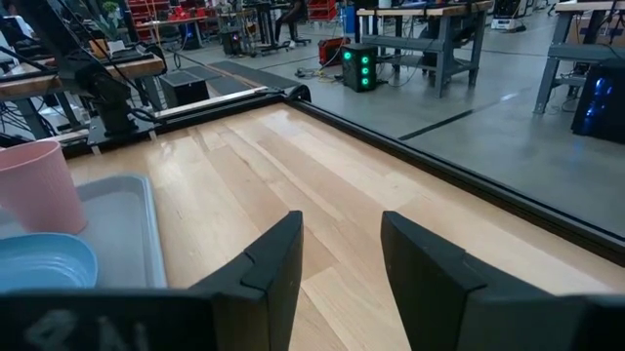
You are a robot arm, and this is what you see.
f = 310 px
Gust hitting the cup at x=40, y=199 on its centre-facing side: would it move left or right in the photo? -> Left
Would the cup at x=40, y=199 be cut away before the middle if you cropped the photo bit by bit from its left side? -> Yes
